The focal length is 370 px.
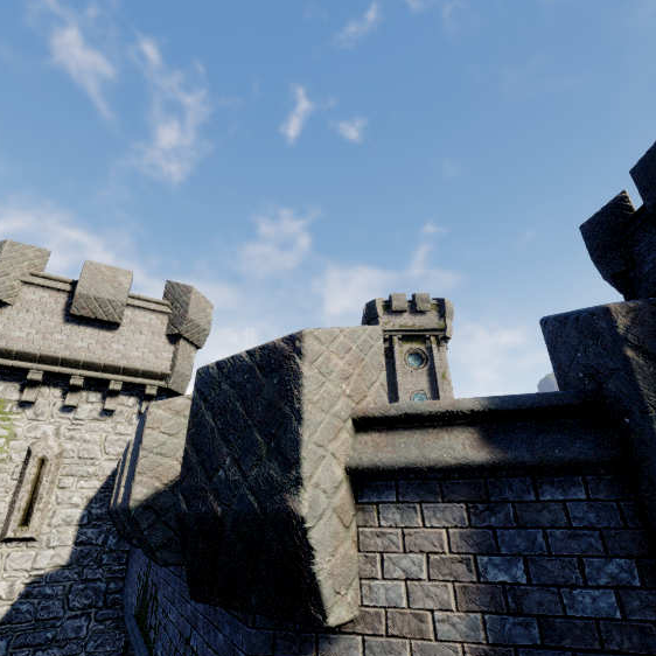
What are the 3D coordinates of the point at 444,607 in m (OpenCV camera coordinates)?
(0.71, 1.72, 2.27)

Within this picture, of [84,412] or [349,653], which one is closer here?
[349,653]

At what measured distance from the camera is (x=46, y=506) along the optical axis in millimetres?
9418

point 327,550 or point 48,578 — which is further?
point 48,578

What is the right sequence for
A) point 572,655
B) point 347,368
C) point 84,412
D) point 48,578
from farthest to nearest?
1. point 84,412
2. point 48,578
3. point 347,368
4. point 572,655

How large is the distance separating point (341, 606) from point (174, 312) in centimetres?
1186

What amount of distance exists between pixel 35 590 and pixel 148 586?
5250 millimetres

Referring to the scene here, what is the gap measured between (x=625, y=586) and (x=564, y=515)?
0.42m

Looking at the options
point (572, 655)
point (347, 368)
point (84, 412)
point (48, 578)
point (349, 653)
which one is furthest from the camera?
point (84, 412)

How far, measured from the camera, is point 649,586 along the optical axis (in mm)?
2096

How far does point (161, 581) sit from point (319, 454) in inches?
182

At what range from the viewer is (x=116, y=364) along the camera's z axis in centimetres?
1113

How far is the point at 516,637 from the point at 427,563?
22.6 inches

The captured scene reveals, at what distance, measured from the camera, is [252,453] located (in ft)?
8.60

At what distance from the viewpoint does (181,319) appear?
12.4m

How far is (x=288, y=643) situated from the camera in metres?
2.37

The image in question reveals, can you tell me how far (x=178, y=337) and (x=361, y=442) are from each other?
1098 cm

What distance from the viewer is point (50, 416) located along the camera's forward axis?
10.3m

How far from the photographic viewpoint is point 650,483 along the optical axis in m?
2.10

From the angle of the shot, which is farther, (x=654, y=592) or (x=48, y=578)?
(x=48, y=578)

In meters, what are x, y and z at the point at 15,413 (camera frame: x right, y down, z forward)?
(-8.47, 2.35, 9.90)

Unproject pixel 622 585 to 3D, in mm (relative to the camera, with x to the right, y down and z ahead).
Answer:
(1670, 1465, 2122)

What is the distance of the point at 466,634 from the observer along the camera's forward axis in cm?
219
